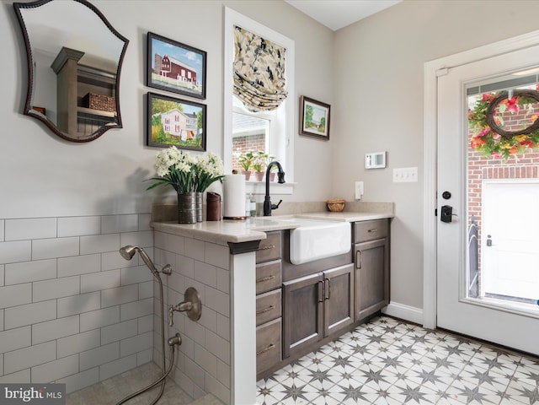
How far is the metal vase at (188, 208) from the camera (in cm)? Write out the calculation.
Edge pixels: (186, 192), (187, 224)
Physical size ≈ 18.1 cm
Size in the image = sqrt((187 - 186)^2 + (224 - 192)^2) = 32 px
Focal length ≈ 320 px
Depth = focal length * physical size / size in the image = 320 * 18.1 / 32 = 181.0 cm
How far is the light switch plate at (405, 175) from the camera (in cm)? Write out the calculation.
Edge pixels: (392, 175), (418, 174)
Physical size ≈ 22.3 cm
Size in the image = sqrt((418 - 392)^2 + (175 - 174)^2) = 26 px
Depth = focal length * physical size / size in the image = 320 * 22.3 / 26 = 274.5 cm
